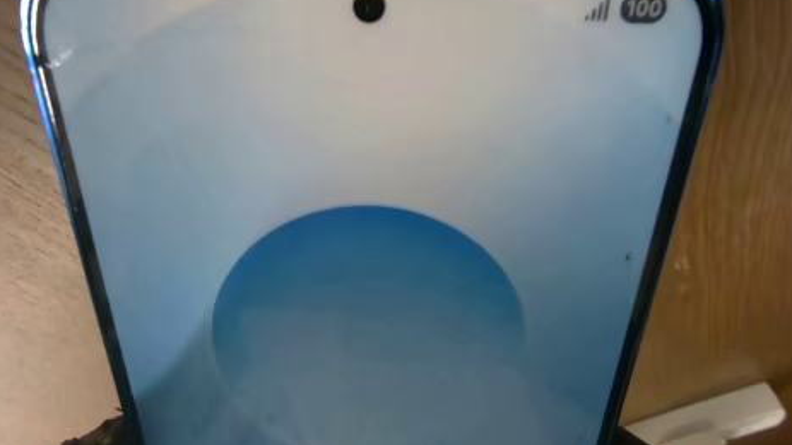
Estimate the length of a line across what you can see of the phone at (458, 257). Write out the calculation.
Physical span ≈ 7.8 cm
Edge pixels: (82, 257), (662, 257)
Span in pixels = 662 − 82 = 580 px
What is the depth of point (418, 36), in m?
0.064
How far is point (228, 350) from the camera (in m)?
0.081
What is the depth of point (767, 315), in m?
0.350
